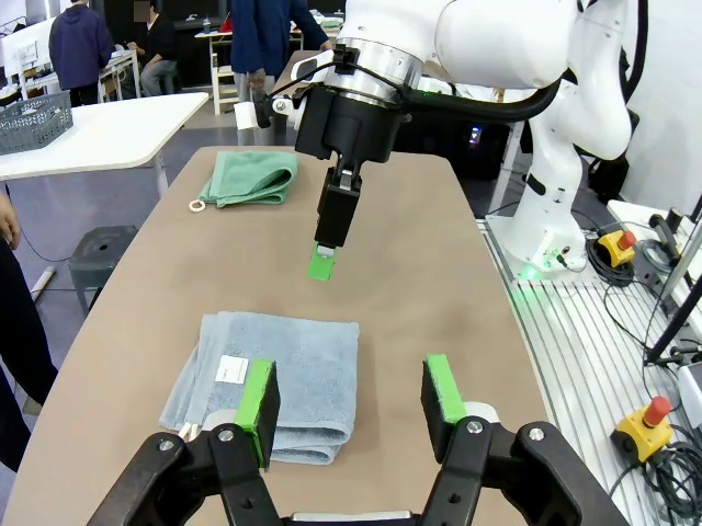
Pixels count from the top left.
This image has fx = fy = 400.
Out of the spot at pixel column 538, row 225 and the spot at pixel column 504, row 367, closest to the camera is the spot at pixel column 504, row 367.
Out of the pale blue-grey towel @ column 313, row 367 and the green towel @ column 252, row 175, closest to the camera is the pale blue-grey towel.
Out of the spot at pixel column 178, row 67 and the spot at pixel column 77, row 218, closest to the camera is the spot at pixel column 77, row 218.
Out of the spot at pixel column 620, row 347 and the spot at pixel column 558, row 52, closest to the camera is the spot at pixel column 558, row 52.
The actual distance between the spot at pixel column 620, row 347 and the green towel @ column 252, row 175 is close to 32 inches.
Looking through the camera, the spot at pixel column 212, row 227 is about 25 inches away.
